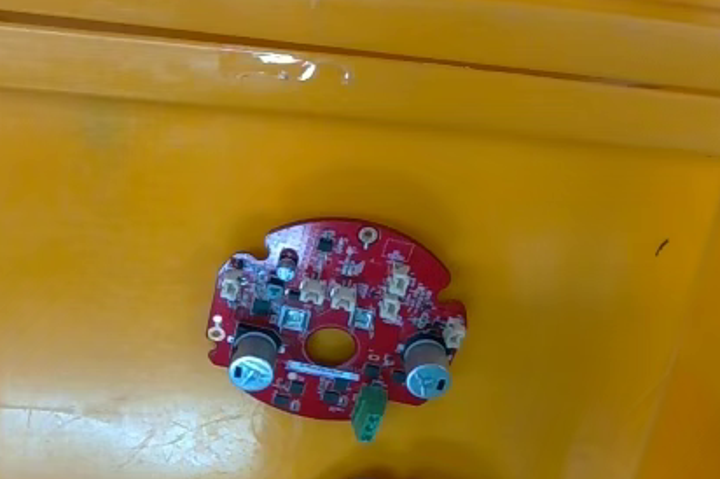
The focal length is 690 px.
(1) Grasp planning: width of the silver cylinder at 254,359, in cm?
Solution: Probably around 1.5 centimeters.
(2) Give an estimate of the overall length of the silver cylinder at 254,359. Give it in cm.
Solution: I'd say 2.1 centimeters.
